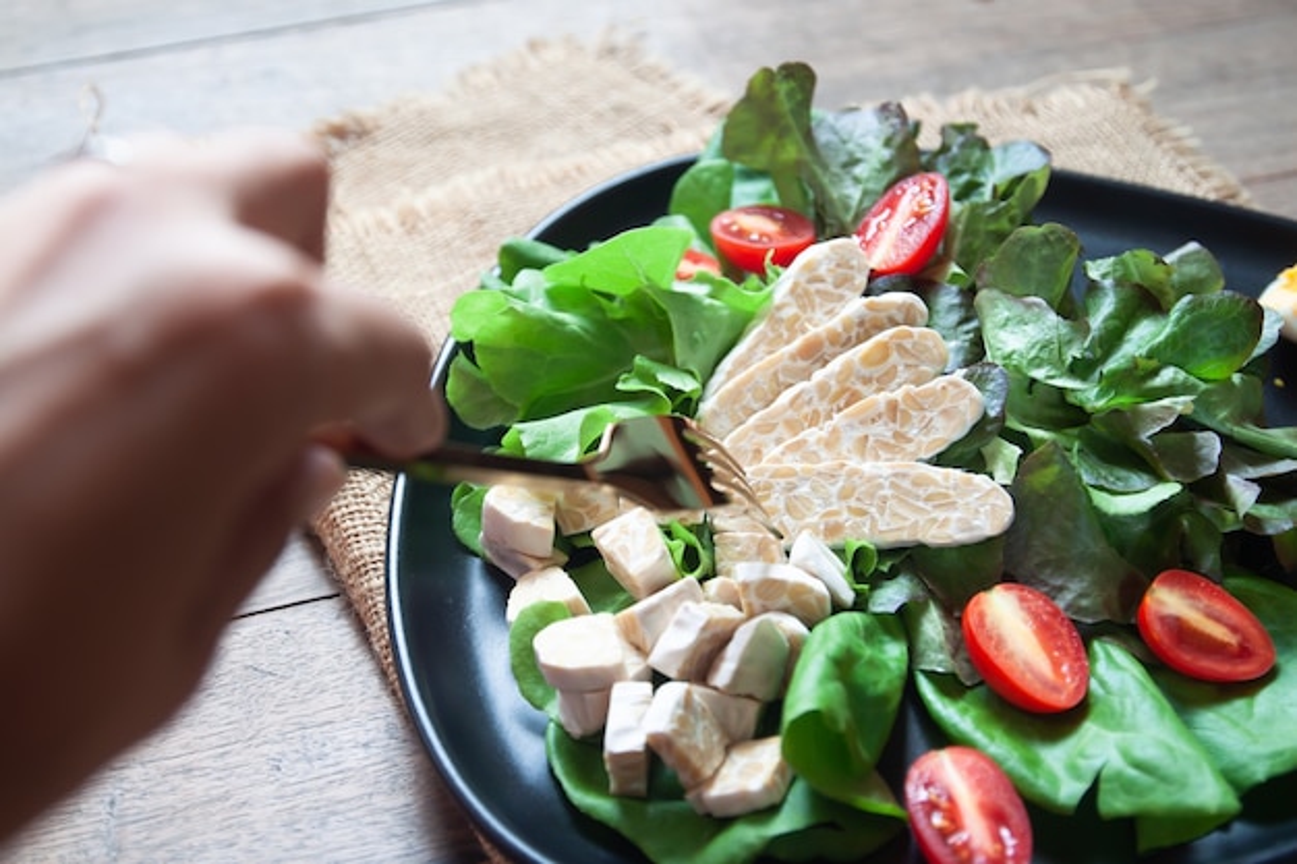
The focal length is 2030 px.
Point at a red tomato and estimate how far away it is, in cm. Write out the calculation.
Pixel: (1202, 628)
Edge pixels: (1144, 593), (1269, 670)
Size in the image = sqrt((1269 - 1144)**2 + (670 - 593)**2) = 147 px
Actual size ~ 3.8 cm
Depth = focal length * actual size / size in the image = 2030 * 3.8 / 147 = 52.5 cm
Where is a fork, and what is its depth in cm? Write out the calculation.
Pixel: (616, 465)
Edge pixels: (347, 456), (744, 477)
Size in the image = sqrt((744 - 347)**2 + (477 - 456)**2) = 398 px
Actual size ~ 10.3 cm
Depth = focal length * actual size / size in the image = 2030 * 10.3 / 398 = 52.5 cm
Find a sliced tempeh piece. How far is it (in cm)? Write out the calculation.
Pixel: (883, 502)
Edge pixels: (753, 487), (1012, 512)
Size in the image = sqrt((1012 - 753)**2 + (512 - 487)**2) = 260 px
Actual size ~ 7.1 cm
Depth = focal length * actual size / size in the image = 2030 * 7.1 / 260 = 55.4 cm
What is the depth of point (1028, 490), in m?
0.548
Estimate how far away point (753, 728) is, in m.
0.516
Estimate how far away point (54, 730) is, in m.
0.374
